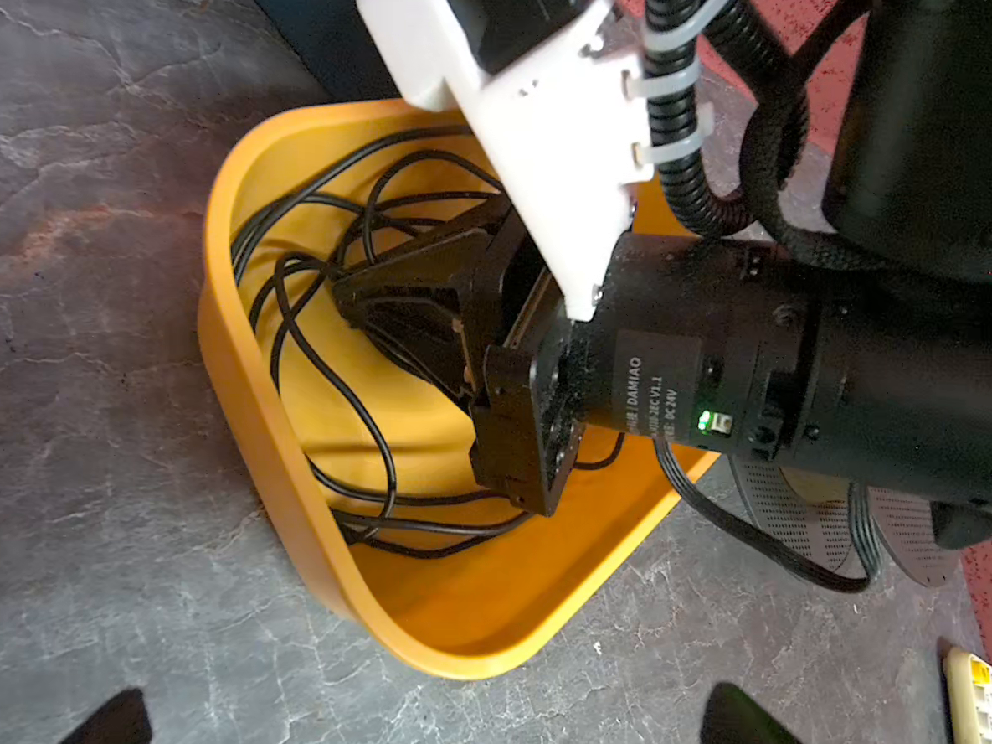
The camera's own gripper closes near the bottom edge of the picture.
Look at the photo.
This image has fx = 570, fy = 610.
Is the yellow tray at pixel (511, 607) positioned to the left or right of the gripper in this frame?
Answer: right
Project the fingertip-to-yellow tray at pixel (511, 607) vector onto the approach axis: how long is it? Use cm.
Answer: 7.9 centimeters
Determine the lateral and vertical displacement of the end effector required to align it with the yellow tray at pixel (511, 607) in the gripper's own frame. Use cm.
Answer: 3.1 centimeters to the right, then 5.7 centimeters down
